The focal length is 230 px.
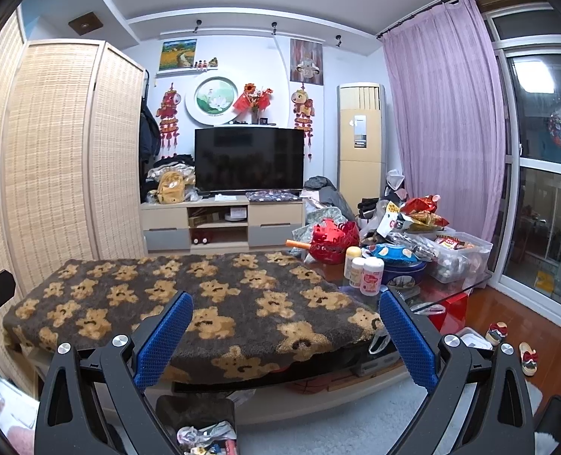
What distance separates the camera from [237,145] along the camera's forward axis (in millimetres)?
2111

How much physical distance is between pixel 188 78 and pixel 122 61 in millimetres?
1297

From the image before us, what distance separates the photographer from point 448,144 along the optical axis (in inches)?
56.77

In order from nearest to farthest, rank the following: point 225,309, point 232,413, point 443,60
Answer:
point 232,413
point 225,309
point 443,60

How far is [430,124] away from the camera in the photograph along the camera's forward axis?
158.6cm

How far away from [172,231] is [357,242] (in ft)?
5.001

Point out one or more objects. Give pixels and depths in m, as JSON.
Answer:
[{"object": "dark bin", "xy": [224, 410], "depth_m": 0.391}, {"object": "red basket", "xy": [333, 241], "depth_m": 0.795}, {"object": "plastic box", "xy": [461, 256], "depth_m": 0.629}, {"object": "brown teddy-bear cover", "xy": [198, 300], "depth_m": 0.572}]

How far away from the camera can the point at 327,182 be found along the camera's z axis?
228.5 cm

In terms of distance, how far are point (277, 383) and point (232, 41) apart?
2.891 m

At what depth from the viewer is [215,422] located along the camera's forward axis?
1.174 feet

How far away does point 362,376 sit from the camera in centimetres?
63.5

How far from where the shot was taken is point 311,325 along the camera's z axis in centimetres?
48.3

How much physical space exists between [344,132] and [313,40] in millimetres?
1321

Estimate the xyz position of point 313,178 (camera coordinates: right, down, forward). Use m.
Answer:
(0.333, -0.503, 2.316)

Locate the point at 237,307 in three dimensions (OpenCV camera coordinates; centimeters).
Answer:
(-10.8, 20.2, 55.3)

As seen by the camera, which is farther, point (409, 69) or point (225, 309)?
point (409, 69)

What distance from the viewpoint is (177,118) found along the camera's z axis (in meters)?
2.035

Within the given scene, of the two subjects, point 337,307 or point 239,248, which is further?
point 239,248
